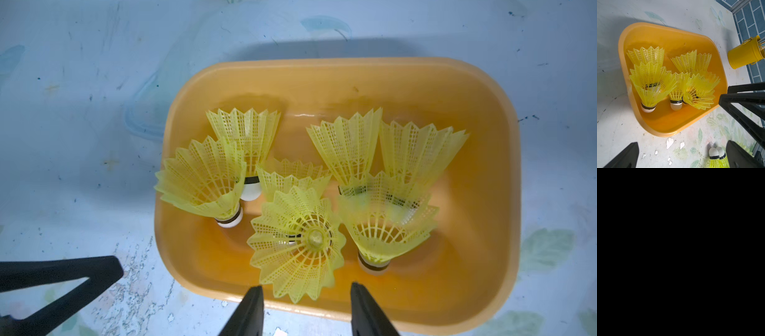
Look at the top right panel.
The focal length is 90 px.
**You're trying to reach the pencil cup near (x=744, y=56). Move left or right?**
right

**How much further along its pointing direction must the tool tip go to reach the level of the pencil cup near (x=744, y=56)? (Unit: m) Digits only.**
0.354

